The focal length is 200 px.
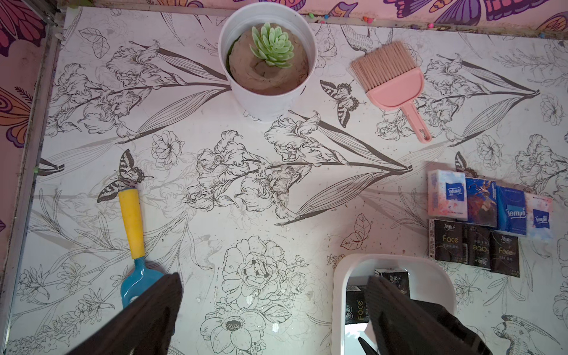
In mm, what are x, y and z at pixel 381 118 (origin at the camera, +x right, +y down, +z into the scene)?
(201, -100, 381)

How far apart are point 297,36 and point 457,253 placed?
410mm

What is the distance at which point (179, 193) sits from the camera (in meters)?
0.335

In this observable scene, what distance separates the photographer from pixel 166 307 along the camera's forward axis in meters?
0.083

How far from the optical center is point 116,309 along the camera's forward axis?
0.303 meters

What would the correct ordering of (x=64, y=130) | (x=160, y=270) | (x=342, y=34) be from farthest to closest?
(x=342, y=34), (x=64, y=130), (x=160, y=270)

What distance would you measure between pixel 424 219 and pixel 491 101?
0.278 metres

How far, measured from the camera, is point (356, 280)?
1.092 feet

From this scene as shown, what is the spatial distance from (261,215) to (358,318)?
0.208 meters

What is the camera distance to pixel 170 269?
317 millimetres

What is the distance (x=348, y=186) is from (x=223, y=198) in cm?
22.0

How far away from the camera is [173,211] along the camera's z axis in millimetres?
331

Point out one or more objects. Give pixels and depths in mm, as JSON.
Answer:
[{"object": "pink brush", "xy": [389, 82], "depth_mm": 384}, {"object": "green succulent", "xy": [273, 47], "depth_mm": 252}]

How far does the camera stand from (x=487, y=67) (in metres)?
0.414

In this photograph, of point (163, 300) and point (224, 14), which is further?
point (224, 14)

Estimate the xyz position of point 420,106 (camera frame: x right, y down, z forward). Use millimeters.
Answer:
(281, -123, 390)

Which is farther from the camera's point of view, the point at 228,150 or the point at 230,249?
the point at 228,150

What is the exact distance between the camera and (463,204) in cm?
33.5
